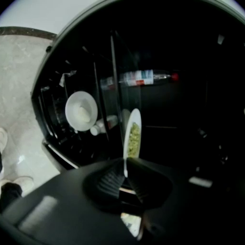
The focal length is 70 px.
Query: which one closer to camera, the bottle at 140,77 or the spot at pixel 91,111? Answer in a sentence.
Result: Of the spot at pixel 91,111 and the bottle at 140,77, the one nearer the lens is the bottle at 140,77.
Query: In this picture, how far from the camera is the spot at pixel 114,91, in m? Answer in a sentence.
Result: From where the picture was taken, the spot at pixel 114,91 is about 0.332 m away.
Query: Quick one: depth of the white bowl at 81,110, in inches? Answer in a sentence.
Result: The range from the camera to the white bowl at 81,110 is 9.6 in.
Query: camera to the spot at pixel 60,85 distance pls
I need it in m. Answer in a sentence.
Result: The camera sees the spot at pixel 60,85 at a depth of 0.221 m.
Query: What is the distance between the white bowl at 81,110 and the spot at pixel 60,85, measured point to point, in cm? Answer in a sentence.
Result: The spot at pixel 60,85 lies at a distance from the white bowl at 81,110 of about 14.6 cm.
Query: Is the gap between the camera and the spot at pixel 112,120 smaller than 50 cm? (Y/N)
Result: Y
